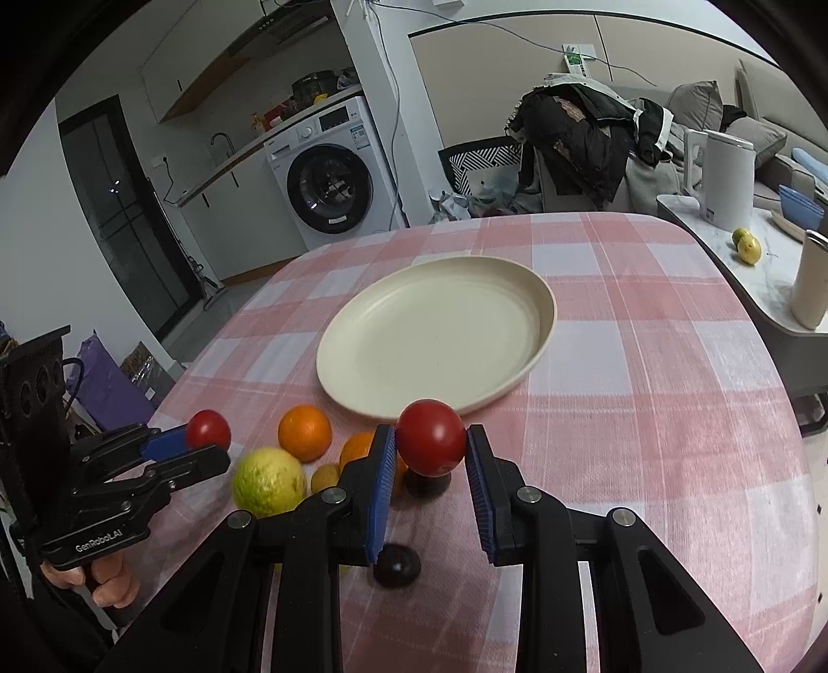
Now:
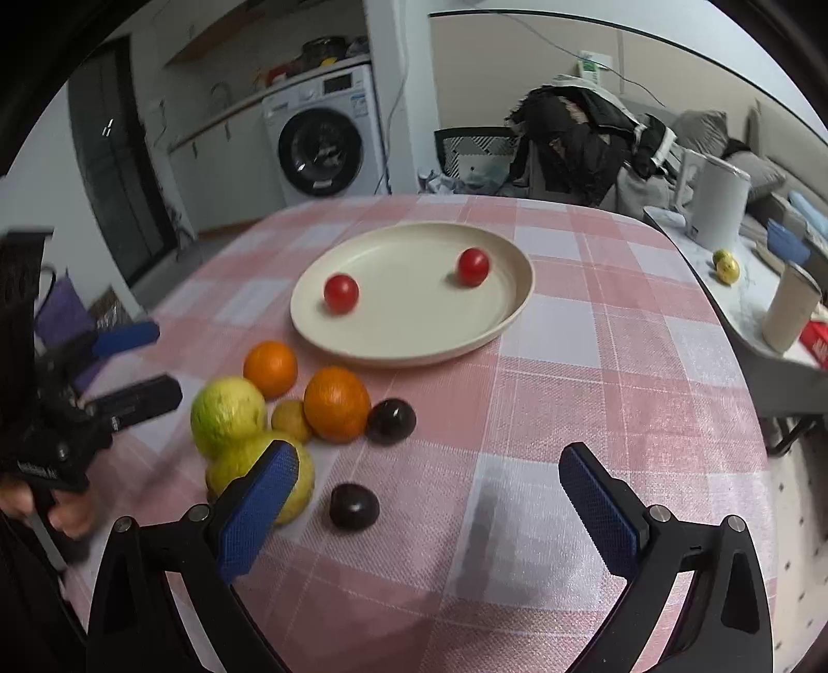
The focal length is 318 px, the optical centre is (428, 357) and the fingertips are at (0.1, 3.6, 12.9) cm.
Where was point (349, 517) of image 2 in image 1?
[392, 576]
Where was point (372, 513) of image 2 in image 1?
[414, 569]
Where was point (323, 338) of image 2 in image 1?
[352, 399]
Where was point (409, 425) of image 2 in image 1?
[445, 479]
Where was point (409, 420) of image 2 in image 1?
[445, 474]
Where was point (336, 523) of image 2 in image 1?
[380, 582]
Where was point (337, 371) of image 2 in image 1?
[369, 433]
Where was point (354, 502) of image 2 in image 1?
[396, 561]
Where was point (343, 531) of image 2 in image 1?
[388, 589]
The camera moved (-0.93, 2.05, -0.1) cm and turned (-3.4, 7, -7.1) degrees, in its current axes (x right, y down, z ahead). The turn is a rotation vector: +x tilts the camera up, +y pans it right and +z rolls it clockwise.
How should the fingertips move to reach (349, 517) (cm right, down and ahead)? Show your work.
Same point in image 1: (392, 576)
Lens distortion: too large to triangulate
Depth by eye ≈ 12.8 cm
Right of the camera ≈ -3.6 cm
Down from the camera ≈ 7.3 cm
From the fingertips = (right, down, depth) - fingertips = (-3.6, 7.3, 12.8) - (0.1, 3.6, 12.9) = (-3.7, 3.7, -0.1) cm
Between the fingers? no
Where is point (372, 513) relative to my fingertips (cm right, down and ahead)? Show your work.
Same point in image 1: (414, 569)
Lens distortion: too large to triangulate
Depth by eye ≈ 13.3 cm
Right of the camera ≈ -2.6 cm
Down from the camera ≈ 7.2 cm
From the fingertips = (right, down, depth) - fingertips = (-2.6, 7.2, 13.3) - (0.1, 3.6, 12.9) = (-2.7, 3.6, 0.4) cm
Between the fingers? no
